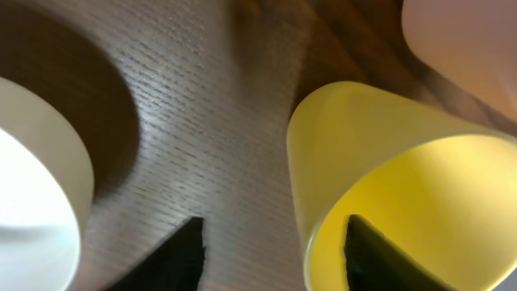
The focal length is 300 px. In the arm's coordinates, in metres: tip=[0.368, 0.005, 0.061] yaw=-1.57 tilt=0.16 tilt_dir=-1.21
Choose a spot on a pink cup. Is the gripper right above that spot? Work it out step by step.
Pink cup: at (487, 41)
Going straight down, the gripper lands at: (246, 136)
Error right in the picture ≈ 0.065 m
Error up in the picture ≈ 0.058 m
Picture right, in the arm's axes = (cos(yaw), sin(yaw)) = (cos(-1.57), sin(-1.57)) = (0.001, -1.000)
Picture up, in the arm's axes = (-sin(yaw), cos(yaw)) = (1.000, 0.001)
Move = error right * picture right + error up * picture up = 0.065 * (0.001, -1.000) + 0.058 * (1.000, 0.001) = (0.058, -0.065) m
New position = tip + move = (0.368, 0.005) + (0.058, -0.065) = (0.426, -0.060) m
Distance to move = sqrt(0.058^2 + (-0.065)^2) = 0.087 m
Lined up (within 0.02 m)? 0.087 >= 0.02, so no
